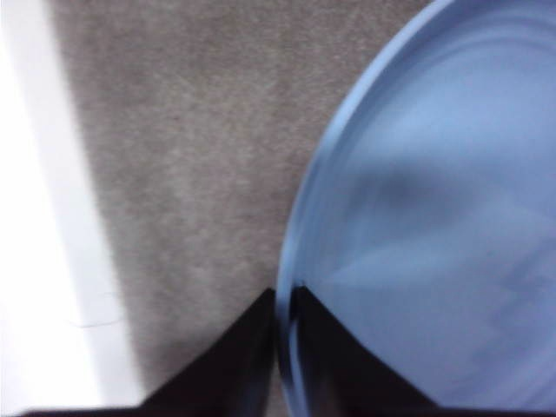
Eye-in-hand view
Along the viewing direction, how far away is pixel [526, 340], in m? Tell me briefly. From the viewpoint of this photo, pixel [526, 340] is 0.156 meters away.
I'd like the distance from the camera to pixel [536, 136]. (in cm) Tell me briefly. In this image, the depth of pixel [536, 136] is roughly 14.4 centimeters.
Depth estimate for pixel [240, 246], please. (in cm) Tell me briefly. The range from the camera to pixel [240, 246] is 16.3 centimeters.
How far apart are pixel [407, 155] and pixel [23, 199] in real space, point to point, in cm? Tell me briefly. A straight line from pixel [407, 155] to pixel [23, 199] would be 14.2 centimeters long.
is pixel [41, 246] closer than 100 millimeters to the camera no
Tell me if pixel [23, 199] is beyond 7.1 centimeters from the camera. yes
